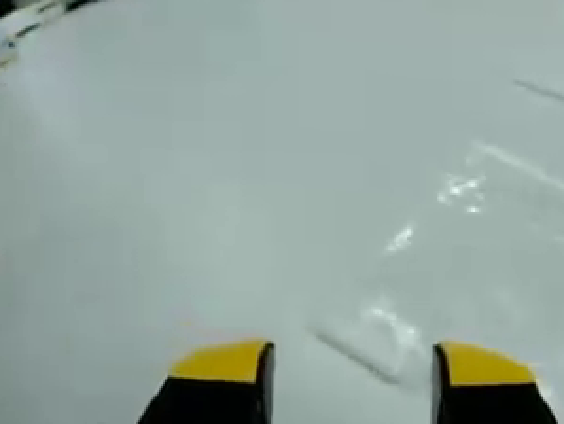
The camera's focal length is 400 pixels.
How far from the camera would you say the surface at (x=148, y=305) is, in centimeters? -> The camera is 22.7 cm from the surface at (x=148, y=305).
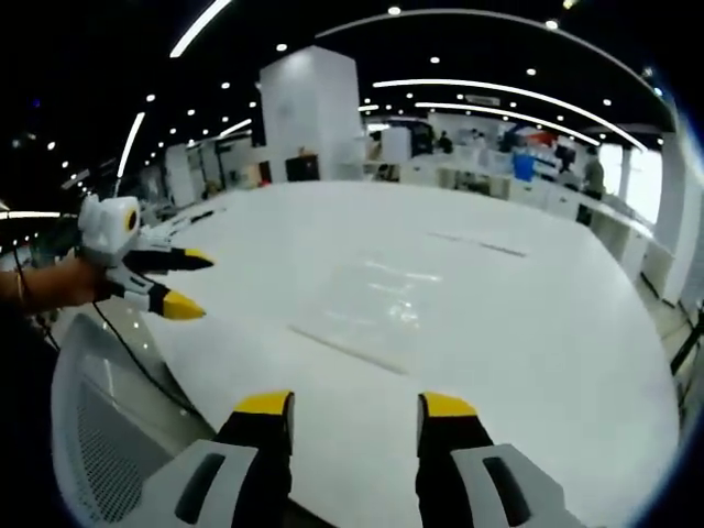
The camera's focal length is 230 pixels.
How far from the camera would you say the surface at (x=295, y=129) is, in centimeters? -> The camera is 230.8 cm from the surface at (x=295, y=129).
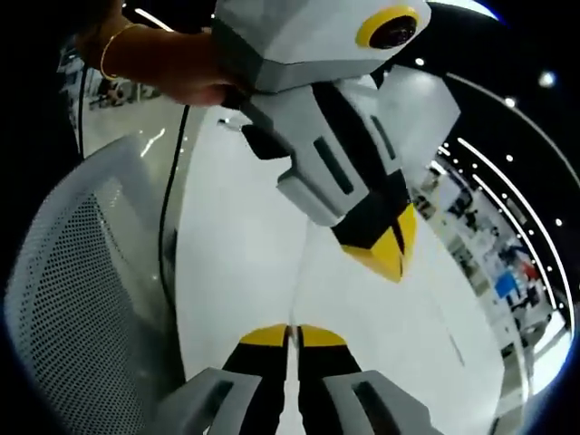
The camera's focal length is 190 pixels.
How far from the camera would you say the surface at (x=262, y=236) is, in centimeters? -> The camera is 33.2 cm from the surface at (x=262, y=236).
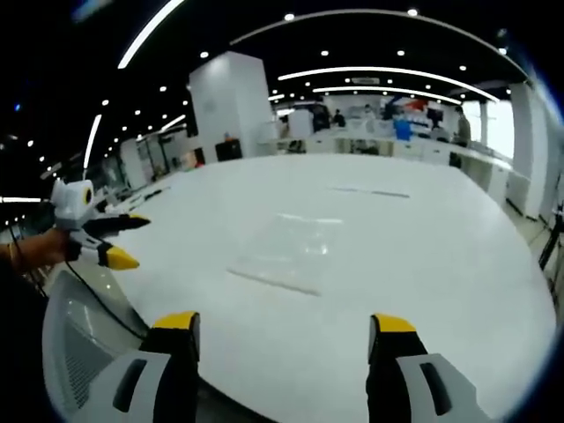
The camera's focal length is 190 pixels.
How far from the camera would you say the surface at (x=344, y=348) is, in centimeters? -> The camera is 17.1 cm from the surface at (x=344, y=348).
